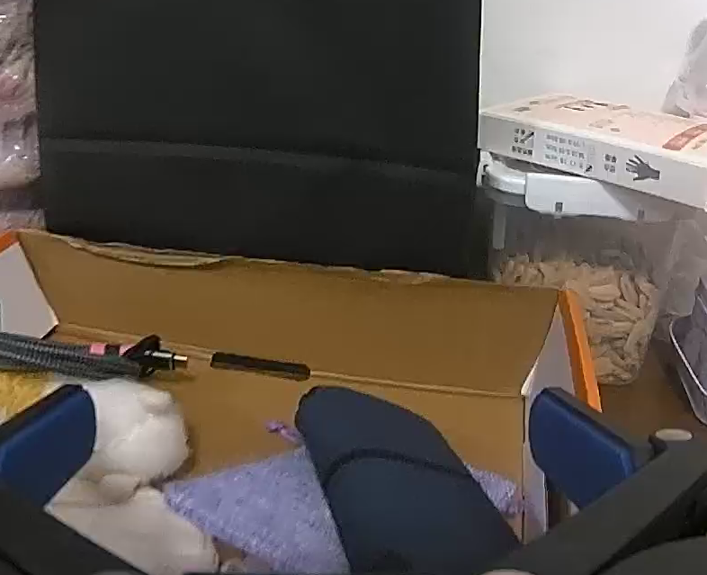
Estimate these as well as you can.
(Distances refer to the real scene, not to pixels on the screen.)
Any idea how far the spot at <672, 201> is from the spot at <511, 278>? Answer in a sentence.
Answer: The spot at <672, 201> and the spot at <511, 278> sit about 3.7 inches from each other.
Now determine: the spot at <672, 201> or the spot at <212, 338>, which is farther from the camera? Answer in a sentence.
Answer: Comparing how far the spot at <672, 201> and the spot at <212, 338> are from the camera, the farther is the spot at <212, 338>.
The spot at <506, 373> to the spot at <333, 20>, how far? Answer in a sentence.
Answer: The real-world distance between the spot at <506, 373> and the spot at <333, 20> is approximately 7.9 inches.
